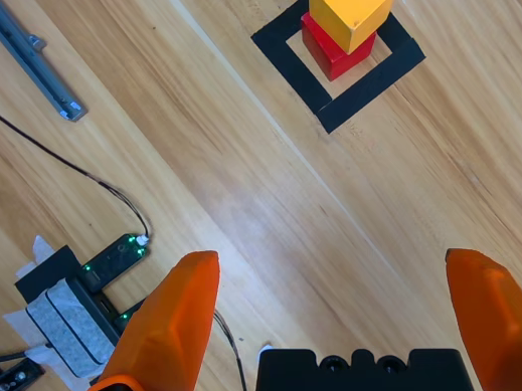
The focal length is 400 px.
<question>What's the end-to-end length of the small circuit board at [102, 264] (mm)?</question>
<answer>It's 63 millimetres long.</answer>
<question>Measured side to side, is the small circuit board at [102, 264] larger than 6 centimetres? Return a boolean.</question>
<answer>false</answer>
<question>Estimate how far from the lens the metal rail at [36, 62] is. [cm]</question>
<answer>Estimated at 30.5 centimetres.</answer>
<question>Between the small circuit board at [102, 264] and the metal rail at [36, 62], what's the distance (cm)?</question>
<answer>About 16.6 centimetres, straight-line.</answer>
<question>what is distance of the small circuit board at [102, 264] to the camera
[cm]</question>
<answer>Roughly 31.6 centimetres.</answer>
